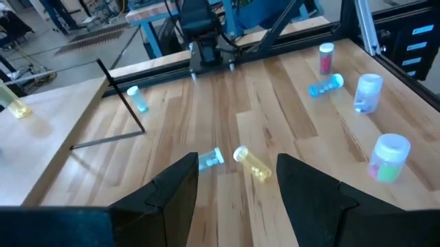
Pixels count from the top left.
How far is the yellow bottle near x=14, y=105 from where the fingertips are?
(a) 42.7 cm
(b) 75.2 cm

a

